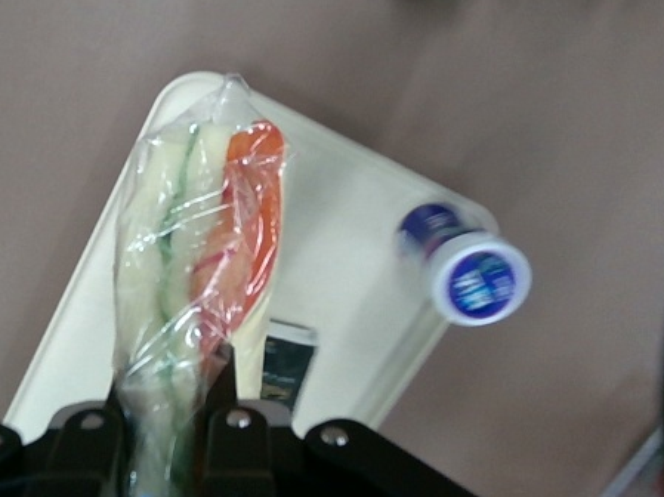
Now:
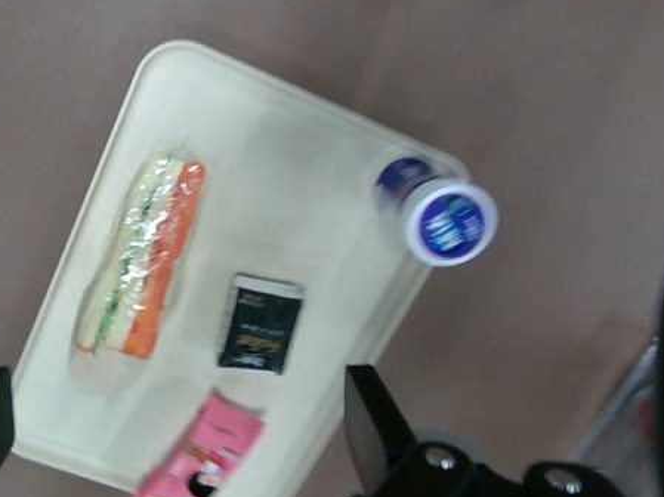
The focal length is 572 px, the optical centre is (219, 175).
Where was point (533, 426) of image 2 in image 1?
[546, 485]
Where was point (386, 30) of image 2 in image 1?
[419, 71]
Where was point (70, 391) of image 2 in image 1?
hidden
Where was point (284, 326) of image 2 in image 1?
[295, 373]
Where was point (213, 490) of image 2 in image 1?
out of view
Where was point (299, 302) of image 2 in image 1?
[311, 349]
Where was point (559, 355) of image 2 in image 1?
[578, 414]
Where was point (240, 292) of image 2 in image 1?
hidden
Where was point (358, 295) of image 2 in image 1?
[372, 342]
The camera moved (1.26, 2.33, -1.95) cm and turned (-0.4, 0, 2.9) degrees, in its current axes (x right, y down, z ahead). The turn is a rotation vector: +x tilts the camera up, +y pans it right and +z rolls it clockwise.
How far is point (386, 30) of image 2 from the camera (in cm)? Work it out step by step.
In image 1: (419, 71)
Lens distortion: small
Without the rotation = (419, 71) rotated by (0.4, 0, -2.9) degrees = (414, 57)
Disparity in x = 414 - 386 = 28 px
Pixels from centre = 414 - 219 = 195 px
Depth = (focal length * move right - pixels from centre * move ahead) / disparity = (572 * 1.26 - 195 * (-1.95)) / 28 = (720.72 - (-380.25)) / 28 = 1100.97 / 28 = 39.3 cm
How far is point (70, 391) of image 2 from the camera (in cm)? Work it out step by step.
In image 1: hidden, so can't triangulate
Depth ≈ 47.4 cm
